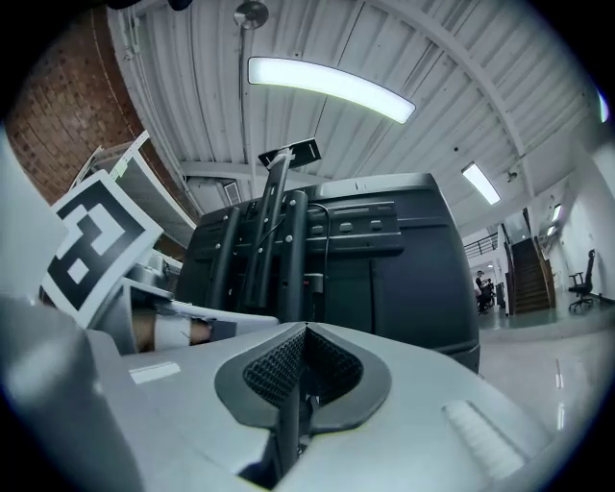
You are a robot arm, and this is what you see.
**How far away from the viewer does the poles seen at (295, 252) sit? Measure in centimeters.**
27.7 centimeters

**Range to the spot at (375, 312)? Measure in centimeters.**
29.7 centimeters

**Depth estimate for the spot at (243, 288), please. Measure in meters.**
0.331 meters

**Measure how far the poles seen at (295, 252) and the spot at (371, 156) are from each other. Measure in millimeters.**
1828 millimeters

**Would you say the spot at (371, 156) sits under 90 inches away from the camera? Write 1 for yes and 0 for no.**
1

